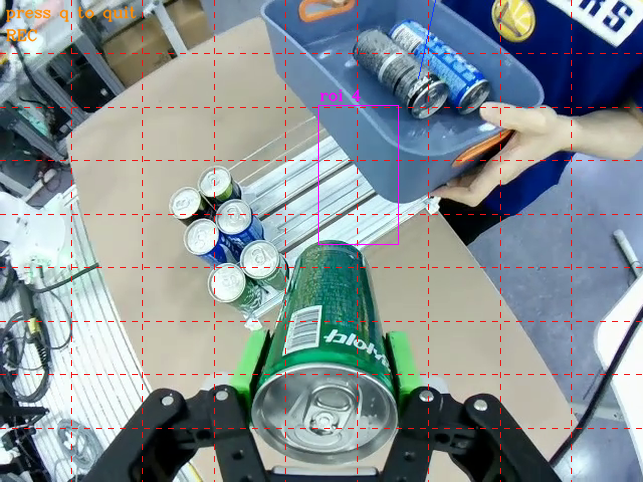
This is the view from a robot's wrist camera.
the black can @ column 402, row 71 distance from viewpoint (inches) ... 13.4
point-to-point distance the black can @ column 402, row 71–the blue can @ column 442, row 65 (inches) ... 2.0
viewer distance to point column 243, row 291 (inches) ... 18.1
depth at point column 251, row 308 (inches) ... 21.6
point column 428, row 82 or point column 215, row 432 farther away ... point column 428, row 82
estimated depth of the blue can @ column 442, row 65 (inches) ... 13.7
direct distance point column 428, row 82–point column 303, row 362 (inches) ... 12.8
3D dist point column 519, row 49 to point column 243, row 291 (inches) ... 18.6
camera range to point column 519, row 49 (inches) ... 13.8
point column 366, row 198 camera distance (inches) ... 24.6
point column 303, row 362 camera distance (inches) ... 4.1
